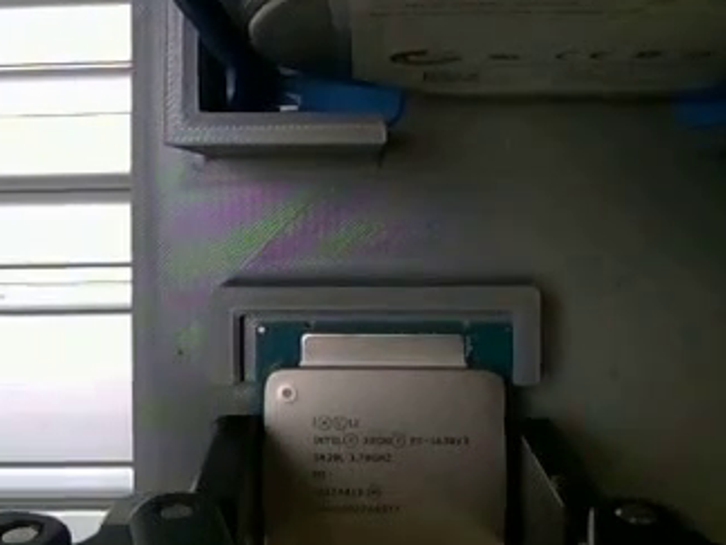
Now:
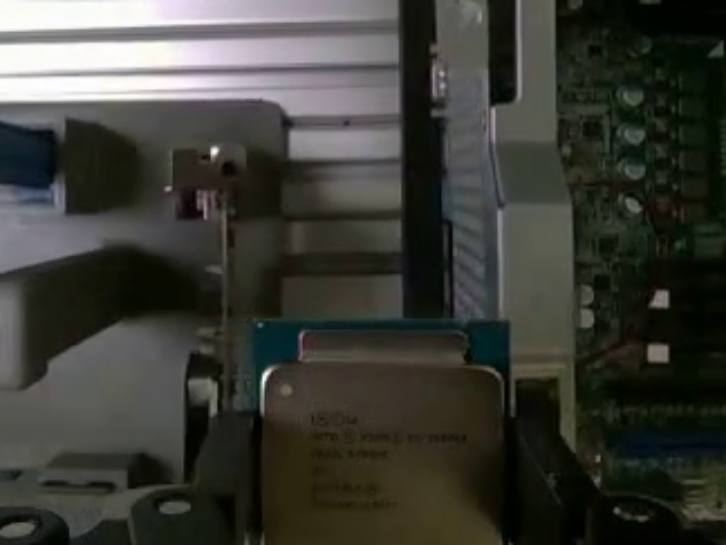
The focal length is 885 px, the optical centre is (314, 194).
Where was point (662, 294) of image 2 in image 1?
out of view
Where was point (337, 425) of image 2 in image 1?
moved
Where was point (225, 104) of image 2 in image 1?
out of view
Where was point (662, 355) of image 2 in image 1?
out of view
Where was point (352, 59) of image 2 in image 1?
out of view
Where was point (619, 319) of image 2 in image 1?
out of view
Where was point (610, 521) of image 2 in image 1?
on the gripper
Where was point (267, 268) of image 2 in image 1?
out of view
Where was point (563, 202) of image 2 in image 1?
out of view
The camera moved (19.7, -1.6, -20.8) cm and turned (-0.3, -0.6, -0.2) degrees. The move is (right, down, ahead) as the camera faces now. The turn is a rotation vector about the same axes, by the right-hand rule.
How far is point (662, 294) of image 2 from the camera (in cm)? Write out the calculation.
Match in image 1: out of view, so can't triangulate
Estimated depth ≈ 33.3 cm
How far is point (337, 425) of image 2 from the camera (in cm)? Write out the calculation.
Match in image 1: it moved, so can't triangulate
Estimated depth ≈ 13.9 cm
